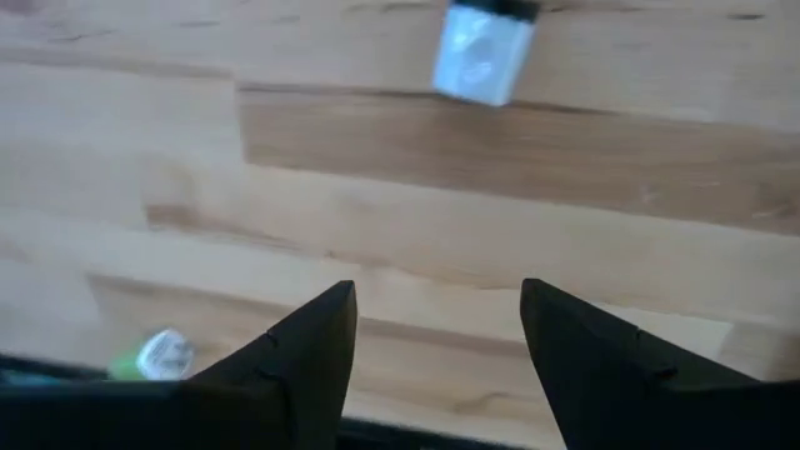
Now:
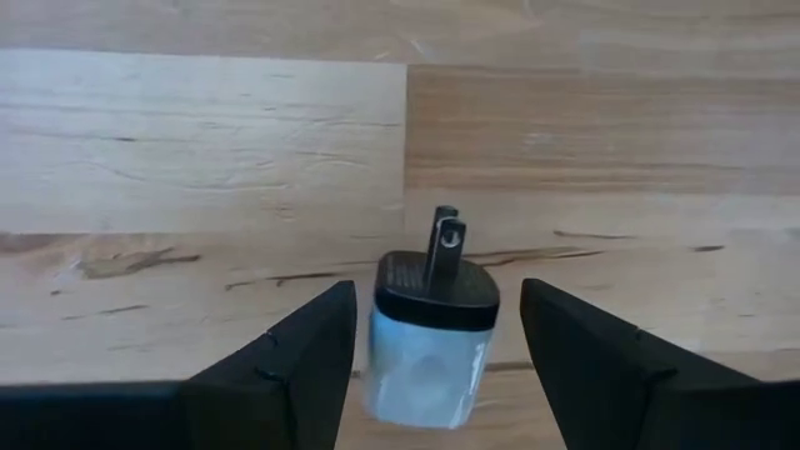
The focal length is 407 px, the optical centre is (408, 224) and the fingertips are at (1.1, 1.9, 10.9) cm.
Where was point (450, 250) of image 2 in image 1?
out of view
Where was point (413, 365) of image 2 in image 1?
[468, 45]
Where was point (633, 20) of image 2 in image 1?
out of view
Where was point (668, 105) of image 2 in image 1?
out of view
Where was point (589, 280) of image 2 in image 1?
[626, 36]
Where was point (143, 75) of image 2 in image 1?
out of view
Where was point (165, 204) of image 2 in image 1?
out of view
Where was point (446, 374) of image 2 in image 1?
[493, 56]
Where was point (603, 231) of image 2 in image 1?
out of view
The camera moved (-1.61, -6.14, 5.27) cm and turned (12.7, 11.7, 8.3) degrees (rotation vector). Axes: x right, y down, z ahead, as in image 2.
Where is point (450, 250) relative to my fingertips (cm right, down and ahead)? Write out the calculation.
Same point in image 1: out of view, so can't triangulate
Estimated depth: about 10.2 cm
Right of the camera = (x - centre x) * depth / focal length = (450 - 408) * 10.2 / 407 = 1.1 cm
Down from the camera = (y - centre y) * depth / focal length = (250 - 224) * 10.2 / 407 = 0.7 cm
Offset = (right, down, depth) - fingertips = (1.1, 0.7, 10.2) - (1.1, 1.9, 10.9) = (0.0, -1.2, -0.7) cm
Is that point where the fingertips would close? maybe
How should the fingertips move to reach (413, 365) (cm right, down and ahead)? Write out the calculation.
Same point in image 1: (468, 45)
Lens distortion: small
Without the rotation = (468, 45) rotated by (-12.7, -11.7, -8.3) degrees = (365, 145)
Shift in y = 145 - 365 = -220 px
Pixels from centre = 145 - 224 = -79 px
Depth = (focal length * move down - pixels from centre * move ahead) / shift = (407 * (-6.14) - (-79) * 5.27) / (-220) = (-2498.98 - (-416.33)) / (-220) = -2082.65 / (-220) = 9.5 cm
Right of the camera = (x - centre x) * depth / focal length = (413 - 408) * 9.5 / 407 = 0.1 cm
Down from the camera = (y - centre y) * depth / focal length = (365 - 224) * 9.5 / 407 = 3.3 cm
Offset = (right, down, depth) - fingertips = (0.1, 3.3, 9.5) - (1.1, 1.9, 10.9) = (-1.0, 1.4, -1.4) cm
Is that point where the fingertips would close? yes
